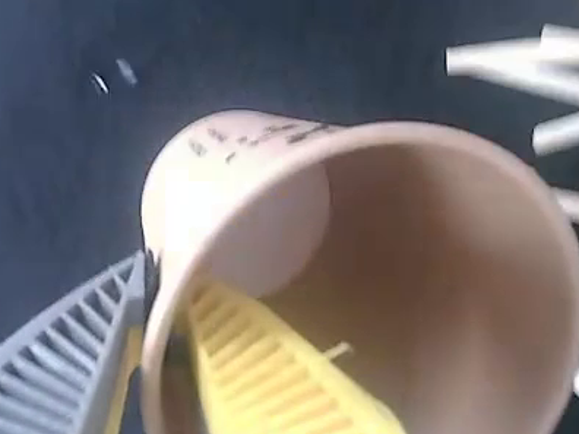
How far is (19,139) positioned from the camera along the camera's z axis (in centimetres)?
35.5

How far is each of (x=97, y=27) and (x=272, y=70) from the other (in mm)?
125

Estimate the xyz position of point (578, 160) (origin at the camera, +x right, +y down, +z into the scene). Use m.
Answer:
(0.087, -0.018, 0.212)

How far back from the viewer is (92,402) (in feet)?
0.299

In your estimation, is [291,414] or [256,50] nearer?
[291,414]

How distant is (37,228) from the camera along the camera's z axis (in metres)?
0.331

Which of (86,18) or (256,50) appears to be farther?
(86,18)

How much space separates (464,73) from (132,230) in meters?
0.156

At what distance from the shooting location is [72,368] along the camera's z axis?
95 mm

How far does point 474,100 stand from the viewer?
23.0 centimetres

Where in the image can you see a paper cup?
[382,271]

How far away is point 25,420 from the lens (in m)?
0.086

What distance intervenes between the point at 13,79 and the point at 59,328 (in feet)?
0.997

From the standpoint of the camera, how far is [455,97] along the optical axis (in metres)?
0.233

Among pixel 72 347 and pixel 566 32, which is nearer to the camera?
pixel 72 347

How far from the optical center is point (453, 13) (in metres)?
0.239

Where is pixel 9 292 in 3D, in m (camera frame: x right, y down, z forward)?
(-0.143, 0.039, 0.332)

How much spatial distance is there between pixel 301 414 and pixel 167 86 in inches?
9.32
